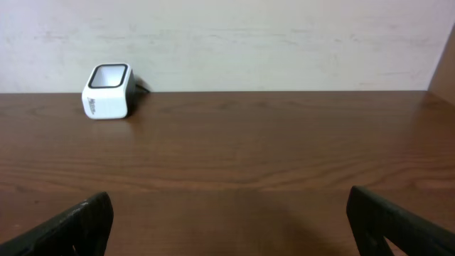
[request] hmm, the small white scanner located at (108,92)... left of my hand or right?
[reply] left
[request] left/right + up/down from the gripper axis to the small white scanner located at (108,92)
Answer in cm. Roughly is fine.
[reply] left by 24 centimetres, then down by 6 centimetres
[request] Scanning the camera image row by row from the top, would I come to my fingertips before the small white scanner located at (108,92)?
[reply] no
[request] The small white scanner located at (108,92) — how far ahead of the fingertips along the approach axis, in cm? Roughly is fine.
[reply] approx. 37 centimetres
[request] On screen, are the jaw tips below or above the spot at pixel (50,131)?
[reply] below
